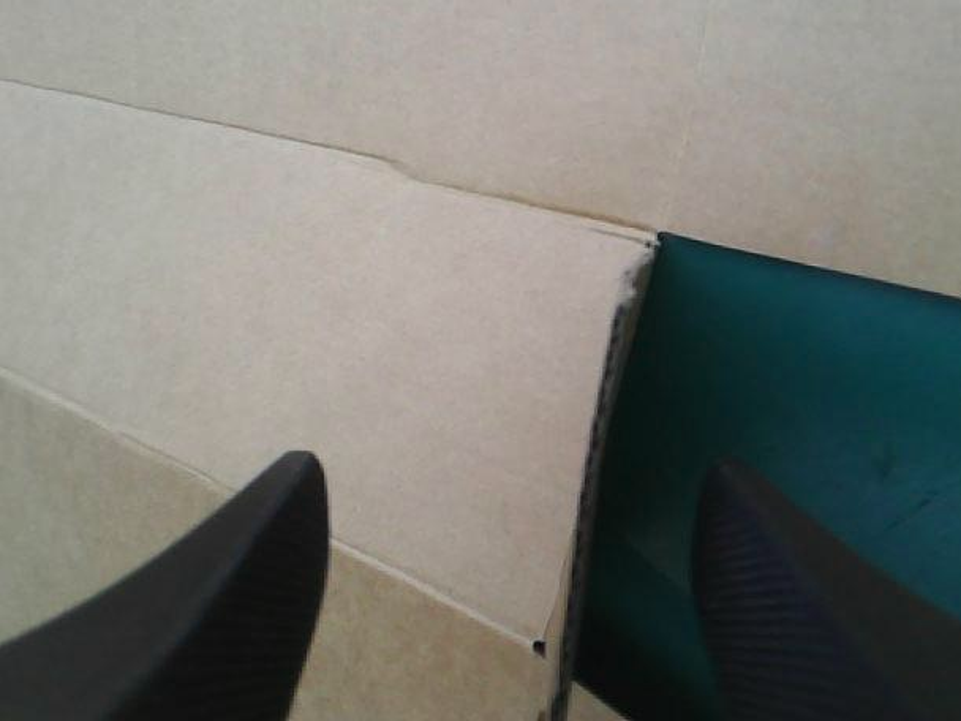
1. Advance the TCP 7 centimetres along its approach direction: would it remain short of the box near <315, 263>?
yep
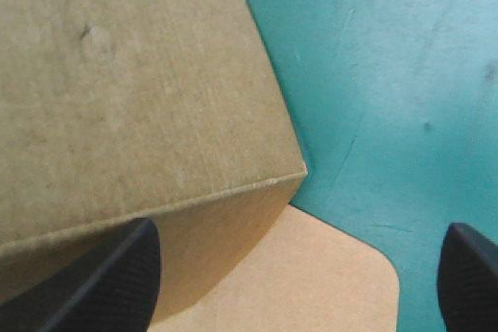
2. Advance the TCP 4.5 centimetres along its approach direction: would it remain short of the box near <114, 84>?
nope
